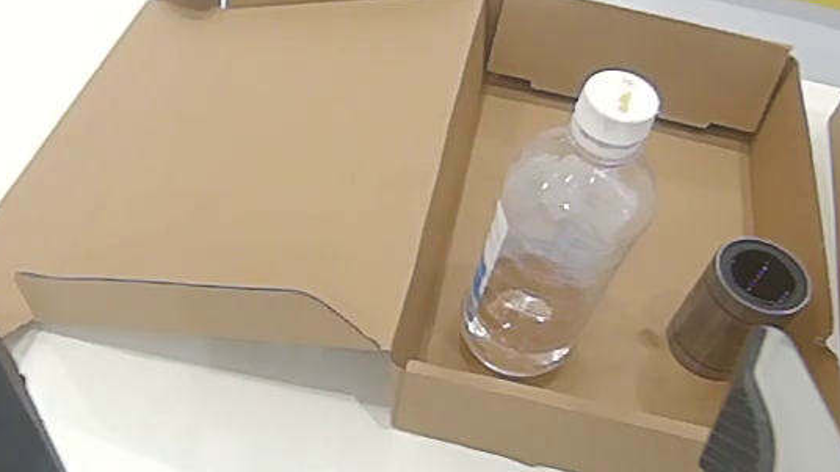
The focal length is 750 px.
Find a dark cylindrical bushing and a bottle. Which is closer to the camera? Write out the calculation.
Dark cylindrical bushing: at (754, 286), depth ≈ 40.0 cm
Bottle: at (574, 206), depth ≈ 31.7 cm
Depths: 31.7 < 40.0
Closer to the camera: bottle
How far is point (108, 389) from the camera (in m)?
0.41
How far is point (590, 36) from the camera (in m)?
0.53
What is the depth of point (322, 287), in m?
0.38
